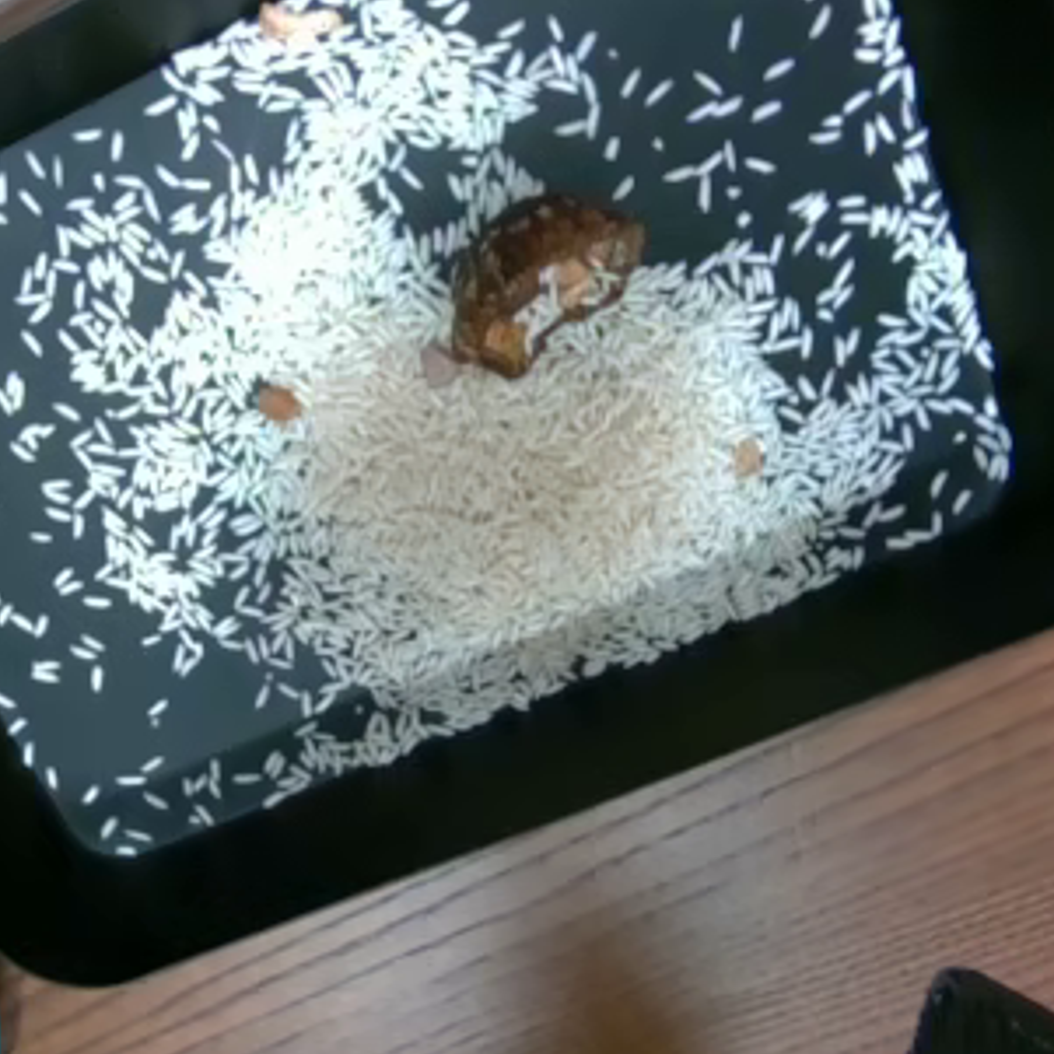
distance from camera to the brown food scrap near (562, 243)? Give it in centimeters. 22.5 cm
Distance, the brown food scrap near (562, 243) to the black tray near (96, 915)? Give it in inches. 7.7 in
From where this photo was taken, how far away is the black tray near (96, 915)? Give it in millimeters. 289 mm
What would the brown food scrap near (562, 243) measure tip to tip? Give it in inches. 1.6 in
